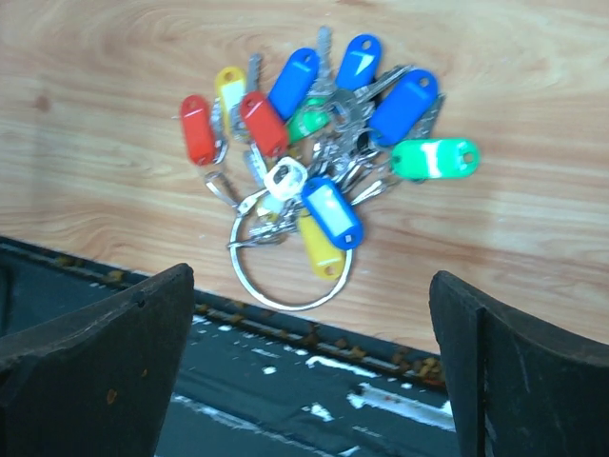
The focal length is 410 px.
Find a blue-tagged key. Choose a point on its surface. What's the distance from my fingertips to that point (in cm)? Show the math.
Where the fingertips would meet: at (310, 275), depth ≈ 14.9 cm
Blue-tagged key: at (299, 73), depth ≈ 25.0 cm
Ahead = object depth - fingertip depth = 25.0 - 14.9 = 10.1 cm
Right of the fingertips ≈ -1.1 cm
Down from the fingertips ≈ -11.2 cm
Distance = √(ahead² + right² + down²) = √(10.1² + (-1.1)² + (-11.2)²) = 15.1 cm
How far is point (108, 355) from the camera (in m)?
0.091
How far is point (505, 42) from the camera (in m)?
0.222
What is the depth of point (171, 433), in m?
0.303
